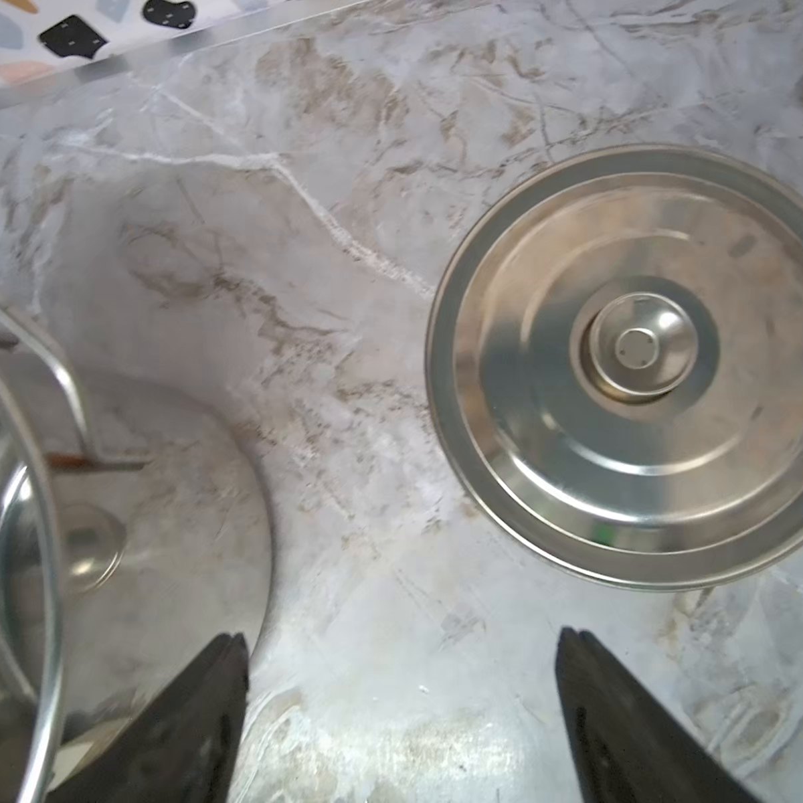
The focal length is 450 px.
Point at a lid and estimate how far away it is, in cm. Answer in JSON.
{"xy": [654, 358], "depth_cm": 27.4}
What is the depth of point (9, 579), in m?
0.36
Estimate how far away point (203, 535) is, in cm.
24.7
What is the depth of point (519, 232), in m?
0.31
